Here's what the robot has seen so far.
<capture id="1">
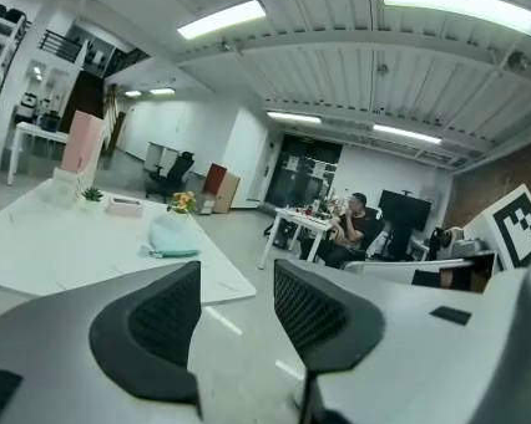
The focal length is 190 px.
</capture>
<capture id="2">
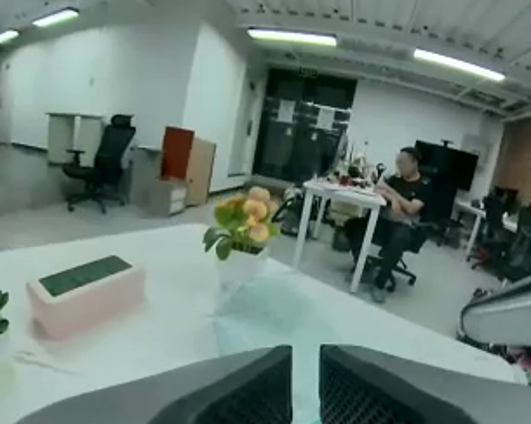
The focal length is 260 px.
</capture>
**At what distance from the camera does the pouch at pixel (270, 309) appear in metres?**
0.28 meters

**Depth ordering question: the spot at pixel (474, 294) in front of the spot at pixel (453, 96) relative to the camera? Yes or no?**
yes

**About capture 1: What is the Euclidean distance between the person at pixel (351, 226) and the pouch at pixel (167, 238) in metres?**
2.20 meters

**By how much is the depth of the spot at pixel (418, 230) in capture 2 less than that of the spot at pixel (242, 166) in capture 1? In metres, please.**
2.38 meters

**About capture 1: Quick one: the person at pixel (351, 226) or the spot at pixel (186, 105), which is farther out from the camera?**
the spot at pixel (186, 105)

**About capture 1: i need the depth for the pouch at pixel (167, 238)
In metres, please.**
0.55 meters

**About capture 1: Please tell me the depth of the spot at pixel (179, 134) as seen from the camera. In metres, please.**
4.12 meters

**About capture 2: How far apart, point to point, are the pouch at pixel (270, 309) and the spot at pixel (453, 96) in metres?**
5.23 meters

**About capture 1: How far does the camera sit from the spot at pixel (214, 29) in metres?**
1.38 meters

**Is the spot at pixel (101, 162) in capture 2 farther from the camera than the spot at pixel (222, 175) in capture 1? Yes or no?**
no

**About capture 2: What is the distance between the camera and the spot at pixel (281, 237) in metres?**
3.00 meters

